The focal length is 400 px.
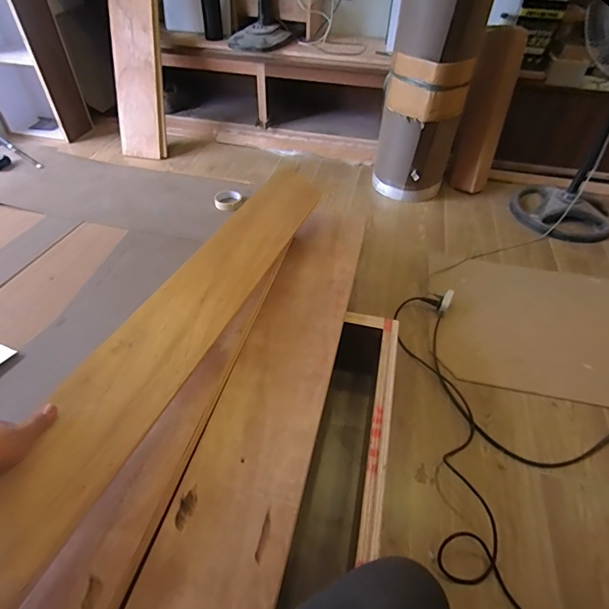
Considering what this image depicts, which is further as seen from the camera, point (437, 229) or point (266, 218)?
point (437, 229)

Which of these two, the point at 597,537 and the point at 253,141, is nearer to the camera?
the point at 597,537

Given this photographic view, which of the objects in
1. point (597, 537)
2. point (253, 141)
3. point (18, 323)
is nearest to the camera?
point (597, 537)

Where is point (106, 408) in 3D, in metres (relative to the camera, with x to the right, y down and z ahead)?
(-0.308, 0.162, 0.629)

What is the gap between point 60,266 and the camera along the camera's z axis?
1060 mm

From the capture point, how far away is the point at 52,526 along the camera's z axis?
53.2 centimetres

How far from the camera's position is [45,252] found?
3.609 feet

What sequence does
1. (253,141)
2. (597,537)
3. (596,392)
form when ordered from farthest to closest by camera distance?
(253,141) > (596,392) > (597,537)

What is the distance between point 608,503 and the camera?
0.871 m

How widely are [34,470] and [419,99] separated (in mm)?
1499

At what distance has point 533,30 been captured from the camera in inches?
60.33

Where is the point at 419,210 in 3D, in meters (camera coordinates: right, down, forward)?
(0.475, -0.385, 1.661)

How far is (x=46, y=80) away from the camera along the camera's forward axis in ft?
6.253

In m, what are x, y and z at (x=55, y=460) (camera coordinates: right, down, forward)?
(-0.349, 0.219, 0.566)

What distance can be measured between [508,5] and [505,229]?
0.855 metres

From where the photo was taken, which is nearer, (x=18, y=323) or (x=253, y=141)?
(x=18, y=323)

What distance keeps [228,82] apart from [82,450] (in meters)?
2.045

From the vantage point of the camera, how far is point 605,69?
1.612m

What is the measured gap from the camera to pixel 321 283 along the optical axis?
39.95 inches

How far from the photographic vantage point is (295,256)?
43.41 inches

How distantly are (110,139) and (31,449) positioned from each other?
6.081 feet

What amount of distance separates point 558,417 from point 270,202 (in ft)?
2.973

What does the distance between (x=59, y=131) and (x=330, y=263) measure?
5.718ft
